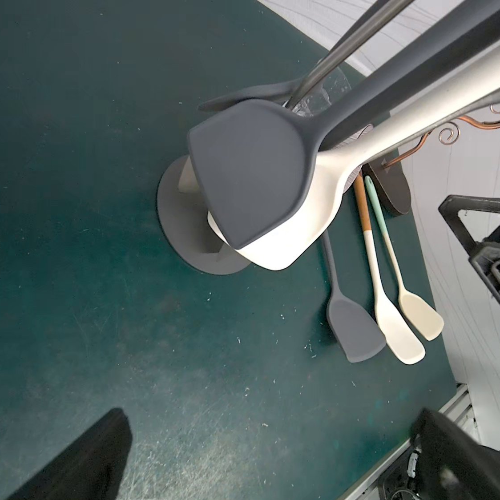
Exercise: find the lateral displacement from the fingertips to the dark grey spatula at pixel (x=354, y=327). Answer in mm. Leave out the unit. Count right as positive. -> 116
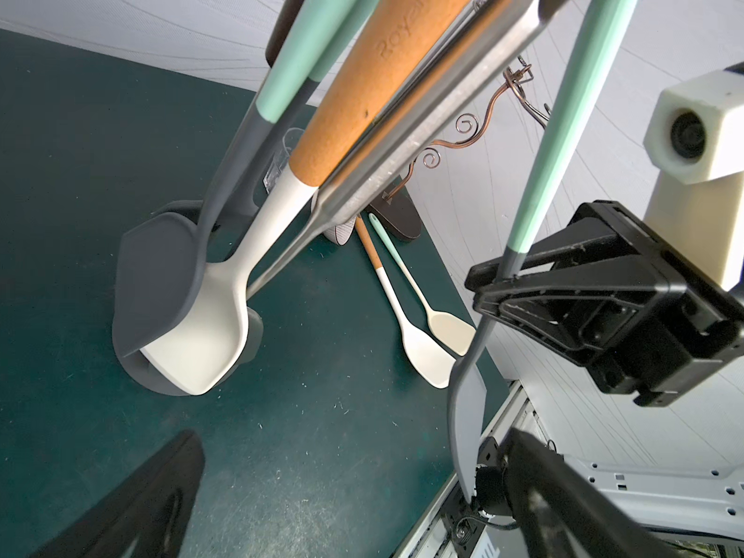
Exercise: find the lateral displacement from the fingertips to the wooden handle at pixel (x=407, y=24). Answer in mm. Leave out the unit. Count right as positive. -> 15
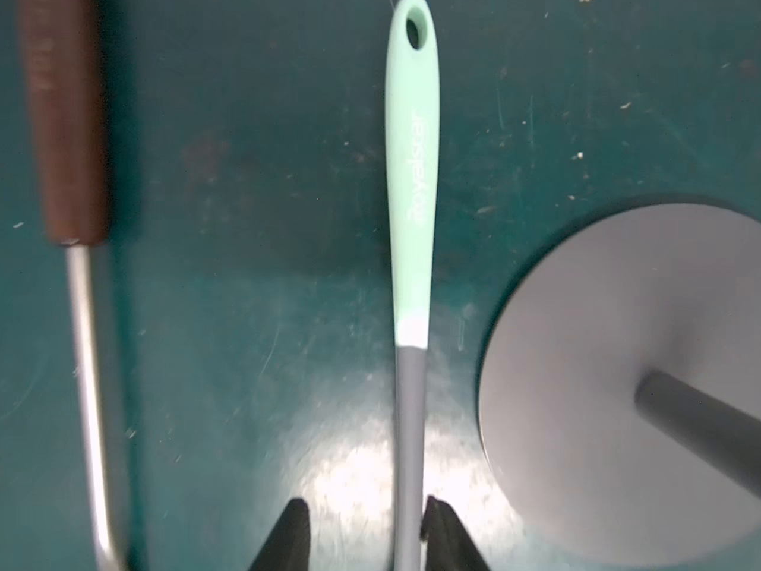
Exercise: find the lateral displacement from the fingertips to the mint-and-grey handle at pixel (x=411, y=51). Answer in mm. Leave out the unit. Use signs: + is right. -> 15
